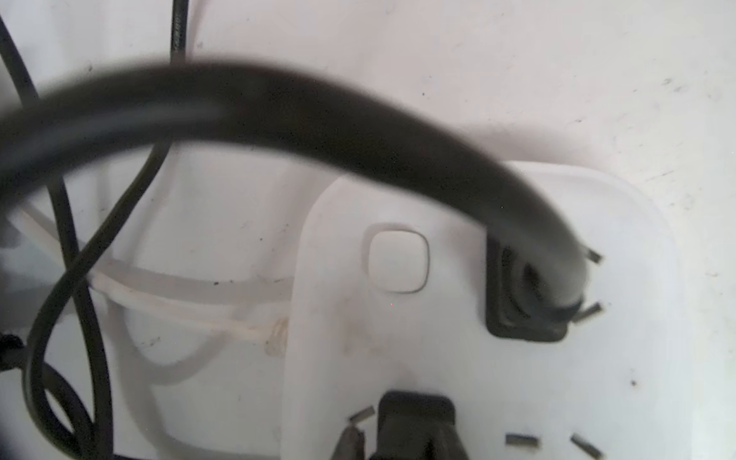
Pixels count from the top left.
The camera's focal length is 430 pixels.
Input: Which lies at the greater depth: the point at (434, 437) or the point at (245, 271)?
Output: the point at (245, 271)
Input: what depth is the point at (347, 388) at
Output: about 0.112 metres
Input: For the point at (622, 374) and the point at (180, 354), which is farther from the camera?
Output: the point at (180, 354)
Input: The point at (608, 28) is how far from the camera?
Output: about 0.128 metres
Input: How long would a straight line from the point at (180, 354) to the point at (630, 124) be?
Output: about 0.164 metres
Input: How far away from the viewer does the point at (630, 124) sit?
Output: about 0.124 metres
